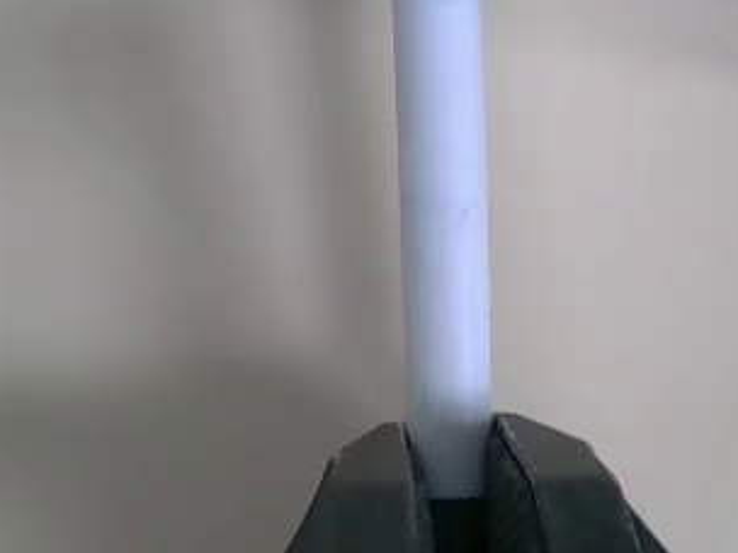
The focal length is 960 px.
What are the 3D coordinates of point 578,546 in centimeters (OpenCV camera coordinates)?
(1.5, 2.0, 6.9)

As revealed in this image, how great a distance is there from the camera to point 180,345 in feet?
0.383

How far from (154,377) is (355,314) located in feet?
0.084

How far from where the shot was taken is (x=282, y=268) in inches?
4.69

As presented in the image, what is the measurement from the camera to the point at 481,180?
3.55 inches

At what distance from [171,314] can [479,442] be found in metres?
0.047

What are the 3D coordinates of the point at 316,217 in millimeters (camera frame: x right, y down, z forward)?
(-6, -7, 121)

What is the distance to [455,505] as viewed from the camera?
8.7 centimetres

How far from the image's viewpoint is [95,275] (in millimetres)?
121

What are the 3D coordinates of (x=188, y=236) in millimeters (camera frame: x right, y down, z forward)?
(-23, -5, 122)

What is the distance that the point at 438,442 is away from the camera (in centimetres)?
8.8

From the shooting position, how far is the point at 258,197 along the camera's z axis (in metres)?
0.123

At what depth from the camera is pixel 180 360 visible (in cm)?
11.6

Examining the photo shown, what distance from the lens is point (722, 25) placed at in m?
0.126
